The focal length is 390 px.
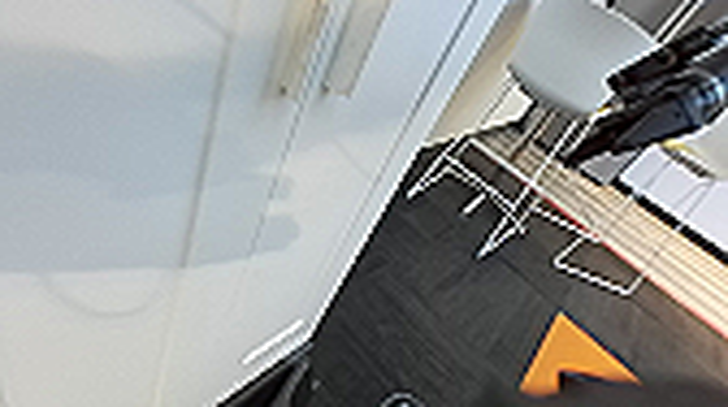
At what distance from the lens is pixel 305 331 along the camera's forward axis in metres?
1.138

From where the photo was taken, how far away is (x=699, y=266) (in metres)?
2.977

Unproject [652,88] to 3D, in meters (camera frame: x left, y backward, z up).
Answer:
(-0.334, -0.440, 0.143)

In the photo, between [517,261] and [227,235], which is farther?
[517,261]

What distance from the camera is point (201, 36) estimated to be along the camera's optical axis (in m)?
0.301

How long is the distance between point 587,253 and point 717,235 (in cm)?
187.2

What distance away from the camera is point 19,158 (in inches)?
10.58

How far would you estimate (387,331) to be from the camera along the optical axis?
1.375 meters

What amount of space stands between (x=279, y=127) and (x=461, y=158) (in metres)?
2.393

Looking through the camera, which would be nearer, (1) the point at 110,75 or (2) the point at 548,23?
(1) the point at 110,75

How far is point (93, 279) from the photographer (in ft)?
1.306

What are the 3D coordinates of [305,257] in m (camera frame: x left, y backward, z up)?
(0.105, -0.767, -0.086)

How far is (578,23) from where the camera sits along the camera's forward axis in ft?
4.775

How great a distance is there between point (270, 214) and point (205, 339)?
297 millimetres

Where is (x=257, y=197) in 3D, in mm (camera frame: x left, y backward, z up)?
(131, -508, 22)

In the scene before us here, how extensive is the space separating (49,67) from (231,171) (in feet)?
0.672

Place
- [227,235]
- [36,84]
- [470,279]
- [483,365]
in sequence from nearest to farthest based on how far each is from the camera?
[36,84] → [227,235] → [483,365] → [470,279]

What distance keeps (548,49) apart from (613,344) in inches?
54.02

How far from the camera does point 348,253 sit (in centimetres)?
93.9

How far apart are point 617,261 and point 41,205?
2929mm

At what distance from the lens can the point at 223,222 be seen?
1.613 ft

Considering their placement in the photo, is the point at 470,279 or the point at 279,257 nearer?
the point at 279,257

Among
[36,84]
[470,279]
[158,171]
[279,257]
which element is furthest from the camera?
[470,279]
